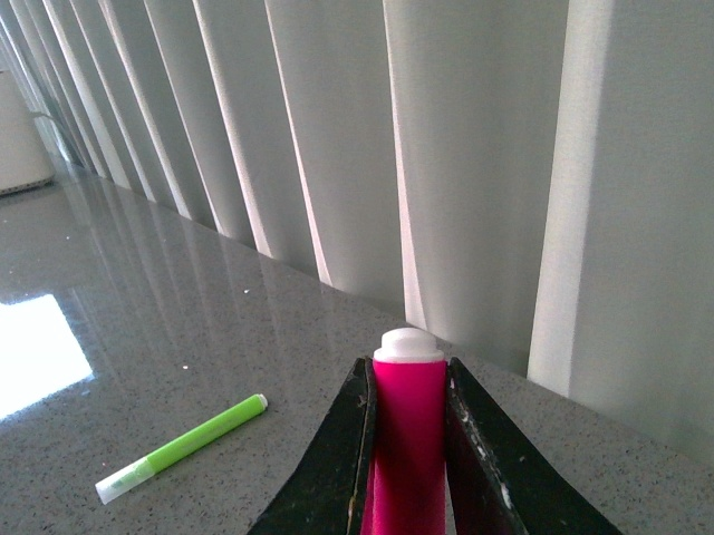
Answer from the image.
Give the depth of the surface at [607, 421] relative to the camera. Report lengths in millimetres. about 326 millimeters
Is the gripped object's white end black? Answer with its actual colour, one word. White
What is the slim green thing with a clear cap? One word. Marker
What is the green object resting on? The green object is resting on a shiny, speckled grey countertop.
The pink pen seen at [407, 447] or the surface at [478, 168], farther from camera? the surface at [478, 168]
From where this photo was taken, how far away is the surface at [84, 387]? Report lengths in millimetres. about 449 millimeters
